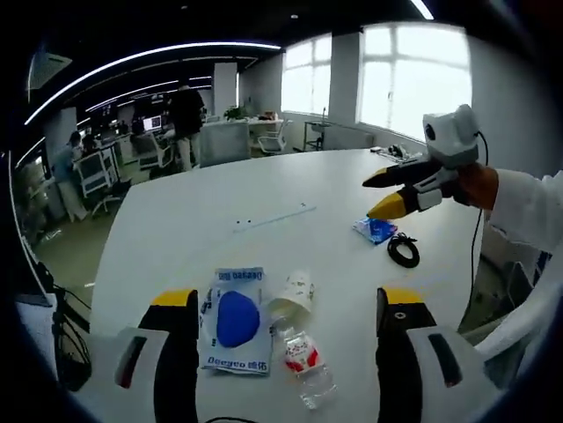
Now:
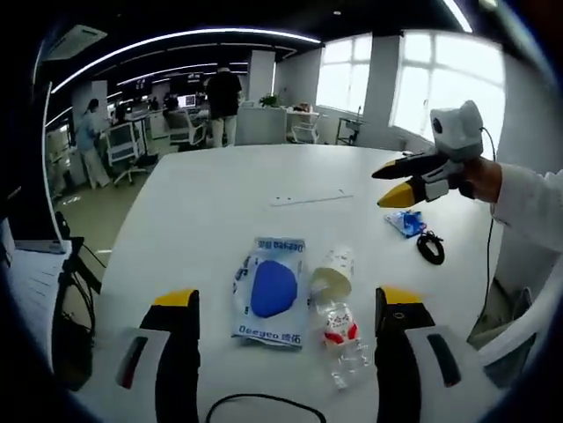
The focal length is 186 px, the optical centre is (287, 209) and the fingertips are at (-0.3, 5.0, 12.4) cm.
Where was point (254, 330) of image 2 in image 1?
[222, 360]
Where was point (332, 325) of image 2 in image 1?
[291, 354]
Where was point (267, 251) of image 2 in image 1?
[228, 282]
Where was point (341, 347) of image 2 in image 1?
[304, 373]
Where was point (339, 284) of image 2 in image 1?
[297, 311]
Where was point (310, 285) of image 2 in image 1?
[270, 314]
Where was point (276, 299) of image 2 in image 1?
[240, 328]
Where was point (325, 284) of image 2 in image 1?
[281, 313]
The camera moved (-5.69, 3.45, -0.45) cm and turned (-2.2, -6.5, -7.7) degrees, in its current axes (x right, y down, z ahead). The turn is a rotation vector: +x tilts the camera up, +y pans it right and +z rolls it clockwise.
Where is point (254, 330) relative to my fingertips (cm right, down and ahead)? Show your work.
Match in image 1: (222, 360)
Lens distortion: too large to triangulate
Estimated depth ≈ 22.5 cm
Right of the camera ≈ -4.8 cm
Down from the camera ≈ 17.4 cm
Offset = (right, down, depth) − fingertips = (-4.8, 17.4, 22.5) − (-0.3, 5.0, 12.4) = (-4.5, 12.4, 10.1) cm
Is that point where the fingertips would close? no
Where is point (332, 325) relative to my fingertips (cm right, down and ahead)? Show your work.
Match in image 1: (291, 354)
Lens distortion: too large to triangulate
Estimated depth ≈ 20.3 cm
Right of the camera ≈ 5.9 cm
Down from the camera ≈ 15.1 cm
Offset = (right, down, depth) − fingertips = (5.9, 15.1, 20.3) − (-0.3, 5.0, 12.4) = (6.2, 10.1, 7.9) cm
Is that point where the fingertips would close? no
